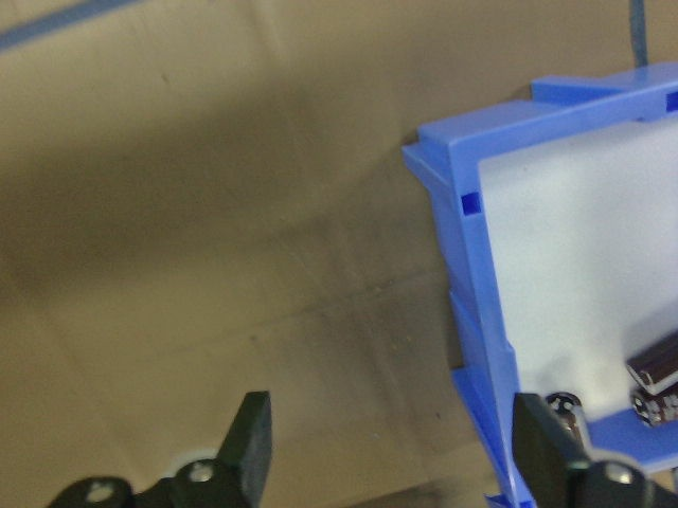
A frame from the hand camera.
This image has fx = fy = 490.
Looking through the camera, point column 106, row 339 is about 336 millimetres away.
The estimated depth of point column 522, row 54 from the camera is 289 millimetres.
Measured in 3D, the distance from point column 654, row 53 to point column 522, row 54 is 81 millimetres.
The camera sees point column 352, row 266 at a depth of 330 millimetres.
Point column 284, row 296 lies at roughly 335 millimetres from the camera.
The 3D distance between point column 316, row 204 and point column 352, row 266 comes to 49 millimetres.
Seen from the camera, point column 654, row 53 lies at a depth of 293 millimetres.
